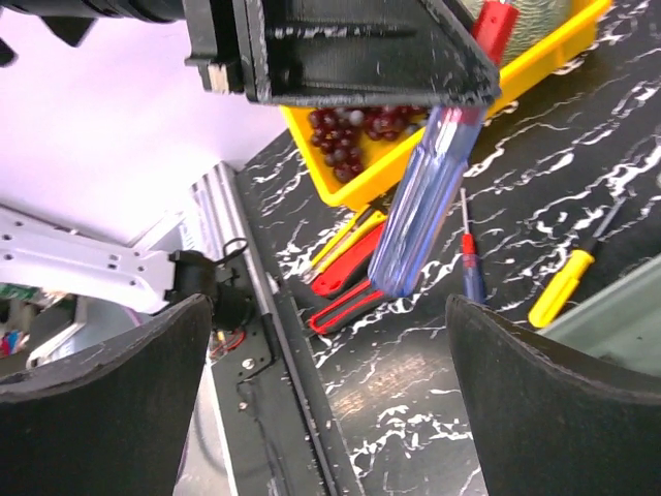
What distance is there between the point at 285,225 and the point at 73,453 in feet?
1.812

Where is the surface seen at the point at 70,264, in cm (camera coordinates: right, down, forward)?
(-26.2, 1.1, 39.8)

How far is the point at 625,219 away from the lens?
0.382m

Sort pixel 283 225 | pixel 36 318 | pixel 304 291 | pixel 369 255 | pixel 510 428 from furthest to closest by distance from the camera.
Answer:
pixel 36 318
pixel 283 225
pixel 304 291
pixel 369 255
pixel 510 428

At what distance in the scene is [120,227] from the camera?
80.2 cm

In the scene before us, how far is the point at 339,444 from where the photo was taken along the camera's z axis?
0.456m

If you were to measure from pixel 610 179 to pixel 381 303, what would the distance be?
0.888 ft

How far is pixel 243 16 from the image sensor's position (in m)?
0.127

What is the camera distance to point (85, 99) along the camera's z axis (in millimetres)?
590

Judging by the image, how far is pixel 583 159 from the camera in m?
0.421

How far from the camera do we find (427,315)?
0.452 m

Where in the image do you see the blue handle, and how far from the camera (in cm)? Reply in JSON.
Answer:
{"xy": [423, 197], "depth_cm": 16.8}

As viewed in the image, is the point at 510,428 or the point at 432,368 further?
the point at 432,368

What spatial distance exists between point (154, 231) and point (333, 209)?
16.29 inches

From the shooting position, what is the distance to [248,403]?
0.532 metres

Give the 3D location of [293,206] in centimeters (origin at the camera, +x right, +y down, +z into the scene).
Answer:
(-6.2, -7.1, 62.0)

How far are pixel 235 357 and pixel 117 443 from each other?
1.653 ft

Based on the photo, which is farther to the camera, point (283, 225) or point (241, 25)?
point (283, 225)
